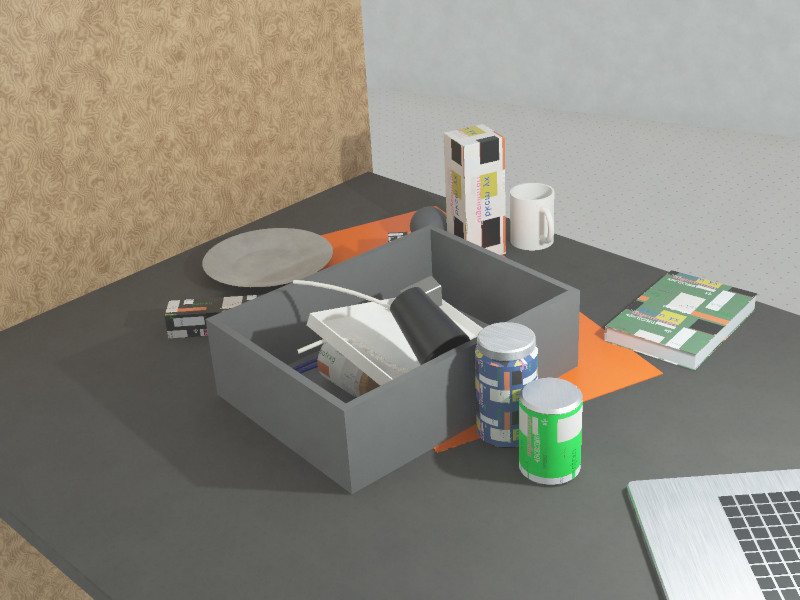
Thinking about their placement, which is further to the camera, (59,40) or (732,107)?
(732,107)

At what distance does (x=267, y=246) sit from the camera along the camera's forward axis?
1.93m

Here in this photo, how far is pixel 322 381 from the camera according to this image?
1.55 meters

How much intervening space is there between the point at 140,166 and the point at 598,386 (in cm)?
83.0

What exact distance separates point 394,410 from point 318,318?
0.21m

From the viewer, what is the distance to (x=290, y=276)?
5.995 feet

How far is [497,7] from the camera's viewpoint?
4.60m

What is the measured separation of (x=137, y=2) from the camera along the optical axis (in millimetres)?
1726

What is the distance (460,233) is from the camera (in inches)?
72.21

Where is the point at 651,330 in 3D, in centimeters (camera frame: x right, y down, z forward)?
(35.4, 4.3, 157.6)

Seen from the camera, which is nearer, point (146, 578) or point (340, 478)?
point (146, 578)

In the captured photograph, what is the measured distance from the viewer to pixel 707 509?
4.135ft

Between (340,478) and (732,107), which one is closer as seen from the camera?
(340,478)

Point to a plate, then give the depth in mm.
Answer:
[267, 257], 1893 mm

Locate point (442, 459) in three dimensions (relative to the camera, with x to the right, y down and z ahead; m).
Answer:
(0.053, 0.198, 1.387)

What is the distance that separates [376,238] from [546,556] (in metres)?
0.84

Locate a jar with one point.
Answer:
(502, 380)

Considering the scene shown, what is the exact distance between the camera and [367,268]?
64.14 inches

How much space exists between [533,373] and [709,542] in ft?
0.93
